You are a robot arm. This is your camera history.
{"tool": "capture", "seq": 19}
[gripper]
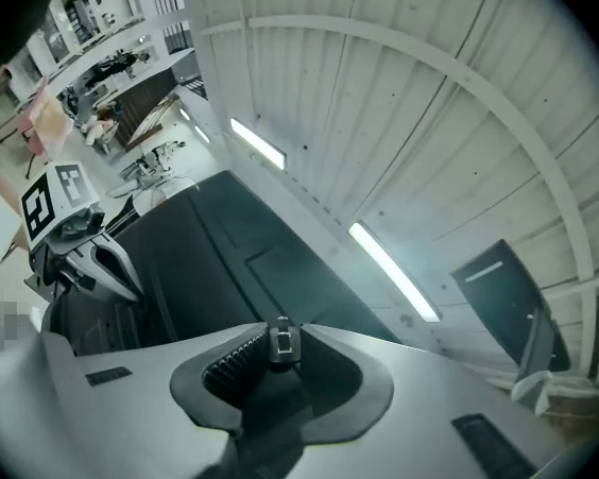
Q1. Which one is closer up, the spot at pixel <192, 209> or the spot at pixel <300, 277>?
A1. the spot at pixel <300, 277>

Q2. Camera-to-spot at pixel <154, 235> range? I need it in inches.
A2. 9.8 in

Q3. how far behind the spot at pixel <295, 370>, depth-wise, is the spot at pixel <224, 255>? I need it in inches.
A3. 3.2 in

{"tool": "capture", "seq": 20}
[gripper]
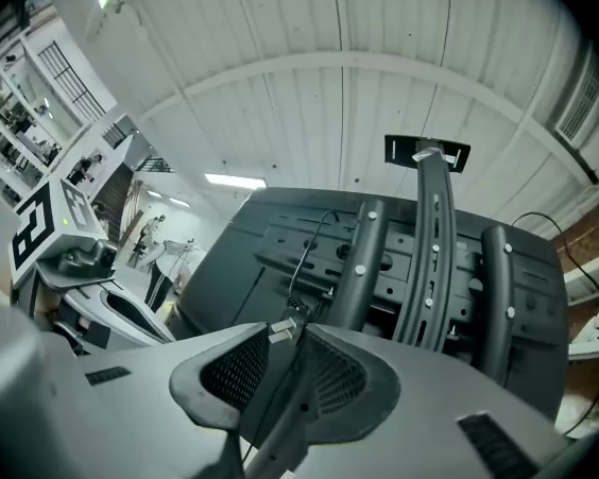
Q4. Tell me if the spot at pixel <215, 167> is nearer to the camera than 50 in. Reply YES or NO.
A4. NO

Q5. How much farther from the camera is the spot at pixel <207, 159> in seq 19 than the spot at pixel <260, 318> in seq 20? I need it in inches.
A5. 144.0 in

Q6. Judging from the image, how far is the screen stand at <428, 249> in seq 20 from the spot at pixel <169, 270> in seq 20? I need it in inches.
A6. 87.9 in

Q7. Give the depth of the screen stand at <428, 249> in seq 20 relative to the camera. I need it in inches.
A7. 9.0 in

